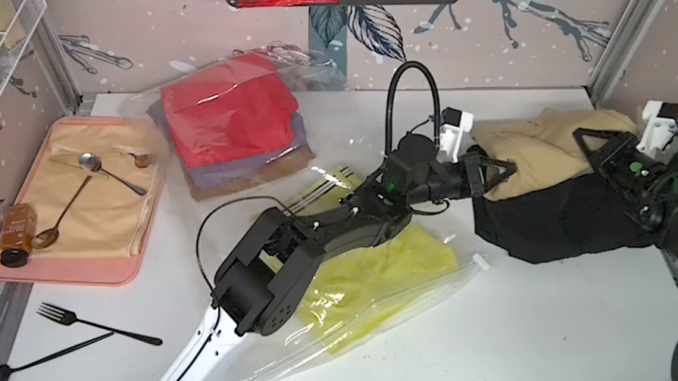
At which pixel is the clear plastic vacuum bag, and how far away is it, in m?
(226, 123), 1.059 m
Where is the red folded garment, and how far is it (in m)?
(236, 107), 1.076 m
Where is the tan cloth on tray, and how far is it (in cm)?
(96, 184), 107.8 cm
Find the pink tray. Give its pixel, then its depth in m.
(85, 213), 1.033 m
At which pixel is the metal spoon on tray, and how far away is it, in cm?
(95, 165), 109.5 cm
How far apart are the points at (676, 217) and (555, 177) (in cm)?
24.0
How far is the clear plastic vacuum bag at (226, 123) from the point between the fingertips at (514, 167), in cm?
52.4
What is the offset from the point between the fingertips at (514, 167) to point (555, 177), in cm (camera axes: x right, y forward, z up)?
6.2, -1.1, -1.5
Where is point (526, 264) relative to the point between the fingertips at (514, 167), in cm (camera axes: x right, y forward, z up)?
3.8, 4.9, -16.9
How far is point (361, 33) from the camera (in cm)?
118.4
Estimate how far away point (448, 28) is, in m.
1.184
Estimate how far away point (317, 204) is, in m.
0.994
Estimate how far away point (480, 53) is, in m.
1.228
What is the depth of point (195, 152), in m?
1.002
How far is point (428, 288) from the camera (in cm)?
87.9
